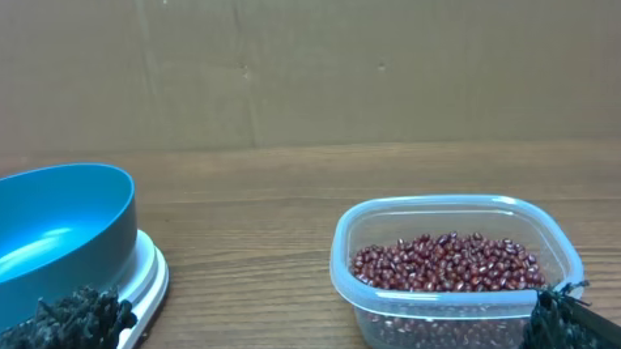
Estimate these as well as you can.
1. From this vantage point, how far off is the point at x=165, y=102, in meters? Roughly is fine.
0.64 m or so.
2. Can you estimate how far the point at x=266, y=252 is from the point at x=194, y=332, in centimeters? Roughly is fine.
It's about 10 cm.
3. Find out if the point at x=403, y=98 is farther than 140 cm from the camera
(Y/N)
N
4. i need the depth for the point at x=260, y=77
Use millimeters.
Close to 602 mm.
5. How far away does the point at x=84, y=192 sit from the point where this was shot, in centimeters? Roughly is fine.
It's about 40 cm away.
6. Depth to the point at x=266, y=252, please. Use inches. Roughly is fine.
The point at x=266, y=252 sits about 16 in away.
